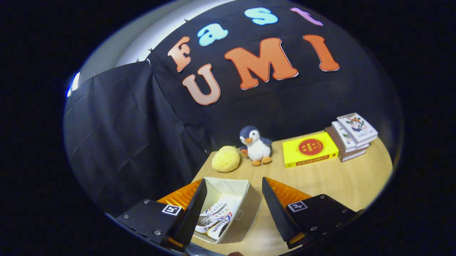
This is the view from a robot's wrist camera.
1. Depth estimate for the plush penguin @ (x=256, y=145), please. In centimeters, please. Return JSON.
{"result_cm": 54.2}
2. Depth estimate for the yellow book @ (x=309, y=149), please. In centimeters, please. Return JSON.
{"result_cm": 44.5}
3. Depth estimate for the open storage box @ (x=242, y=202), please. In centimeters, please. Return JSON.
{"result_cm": 24.5}
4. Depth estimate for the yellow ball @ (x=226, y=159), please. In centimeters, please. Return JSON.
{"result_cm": 57.4}
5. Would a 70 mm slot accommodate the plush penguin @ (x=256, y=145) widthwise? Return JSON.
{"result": false}
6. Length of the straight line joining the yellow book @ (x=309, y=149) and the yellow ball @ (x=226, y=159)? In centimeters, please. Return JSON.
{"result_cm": 40.8}
